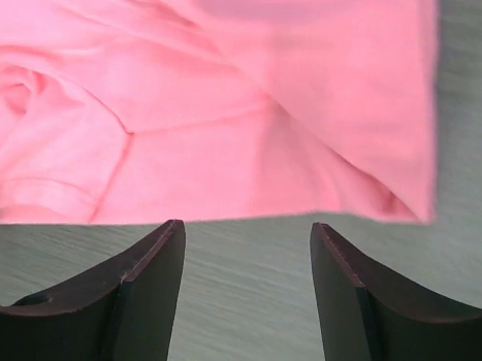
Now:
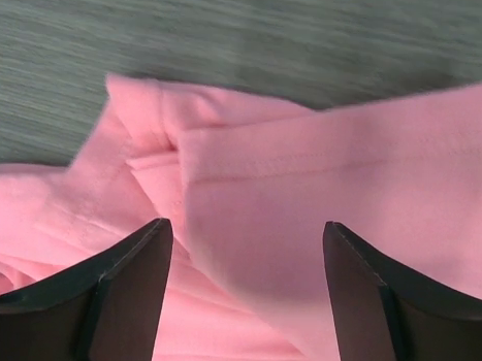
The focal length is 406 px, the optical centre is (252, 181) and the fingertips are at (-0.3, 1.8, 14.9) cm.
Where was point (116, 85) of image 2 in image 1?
out of view
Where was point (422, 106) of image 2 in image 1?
out of view
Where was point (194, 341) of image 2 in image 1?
[182, 110]
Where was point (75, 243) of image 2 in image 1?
[79, 11]
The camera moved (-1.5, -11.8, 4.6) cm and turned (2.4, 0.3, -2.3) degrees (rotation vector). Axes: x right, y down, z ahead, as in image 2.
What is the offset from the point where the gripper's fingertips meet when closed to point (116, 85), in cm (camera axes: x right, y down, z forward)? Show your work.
Same point in image 1: out of view, so can't triangulate
Depth ≈ 18.0 cm
Right of the camera = (x − centre x) × depth / focal length = (116 − 252) × 18.0 / 406 = -6.0 cm
Down from the camera = (y − centre y) × depth / focal length = (85 − 181) × 18.0 / 406 = -4.3 cm
From the fingertips = (right, down, depth) − fingertips = (-6.0, -4.3, 18.0) − (-0.3, 1.8, 14.9) = (-5.7, -6.1, 3.1) cm
Between the fingers? no
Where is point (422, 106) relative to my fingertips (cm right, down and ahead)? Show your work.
Same point in image 1: out of view, so can't triangulate
Depth ≈ 15.2 cm
Right of the camera = (x − centre x) × depth / focal length = (422 − 252) × 15.2 / 406 = 6.4 cm
Down from the camera = (y − centre y) × depth / focal length = (106 − 181) × 15.2 / 406 = -2.8 cm
From the fingertips = (right, down, depth) − fingertips = (6.4, -2.8, 15.2) − (-0.3, 1.8, 14.9) = (6.7, -4.6, 0.3) cm
Between the fingers? no
